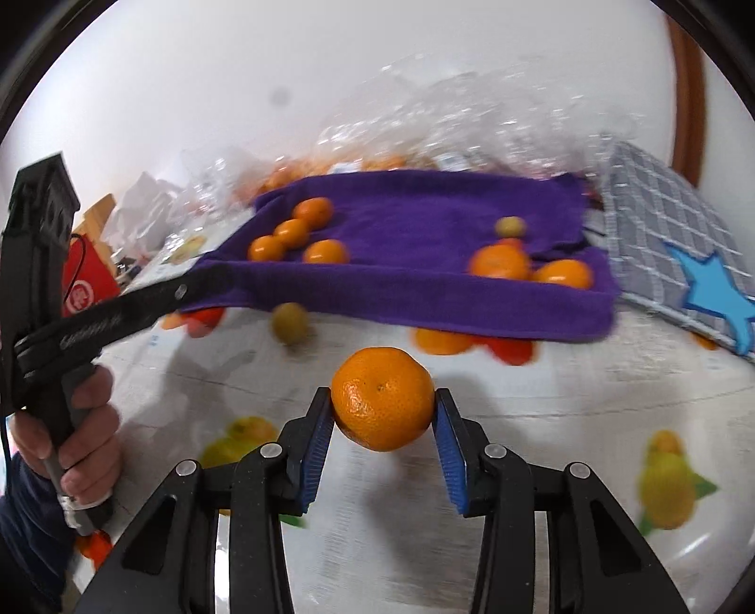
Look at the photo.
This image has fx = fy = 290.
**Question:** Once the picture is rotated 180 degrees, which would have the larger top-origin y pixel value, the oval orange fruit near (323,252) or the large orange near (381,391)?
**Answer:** the oval orange fruit

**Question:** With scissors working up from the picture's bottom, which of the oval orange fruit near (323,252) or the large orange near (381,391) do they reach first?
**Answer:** the large orange

